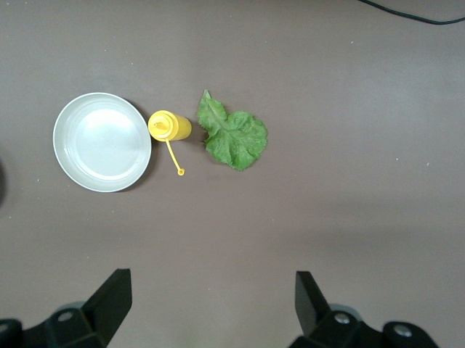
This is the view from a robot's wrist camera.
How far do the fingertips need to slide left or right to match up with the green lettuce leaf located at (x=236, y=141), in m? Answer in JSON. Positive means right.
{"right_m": 0.019}
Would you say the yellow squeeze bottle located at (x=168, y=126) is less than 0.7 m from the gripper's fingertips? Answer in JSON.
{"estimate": true}
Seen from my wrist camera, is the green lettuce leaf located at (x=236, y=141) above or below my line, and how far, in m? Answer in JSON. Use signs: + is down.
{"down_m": -0.081}
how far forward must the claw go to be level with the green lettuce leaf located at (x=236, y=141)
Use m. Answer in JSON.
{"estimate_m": 0.413}
